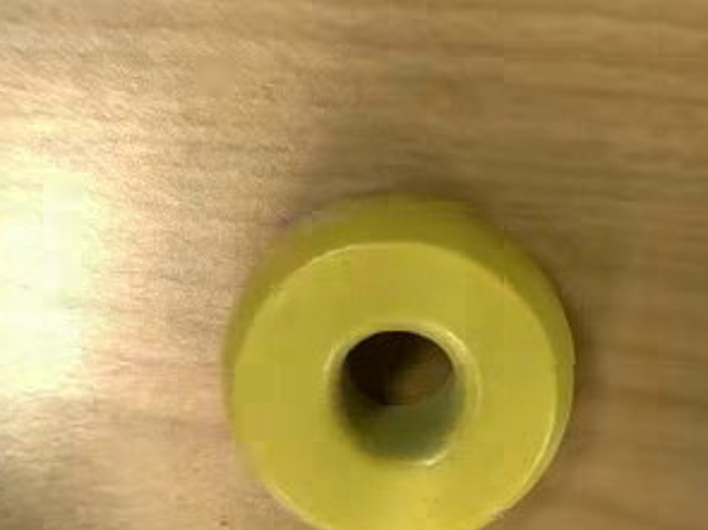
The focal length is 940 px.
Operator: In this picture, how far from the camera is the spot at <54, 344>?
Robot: Roughly 14.9 cm.
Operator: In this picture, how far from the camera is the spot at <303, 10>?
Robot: Roughly 13.4 cm.
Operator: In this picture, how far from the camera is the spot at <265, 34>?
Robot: Roughly 13.5 cm.
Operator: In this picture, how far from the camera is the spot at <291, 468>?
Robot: Roughly 12.9 cm.
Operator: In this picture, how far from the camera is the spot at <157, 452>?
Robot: Roughly 15.2 cm.
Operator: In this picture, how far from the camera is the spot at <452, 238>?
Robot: Roughly 12.3 cm.
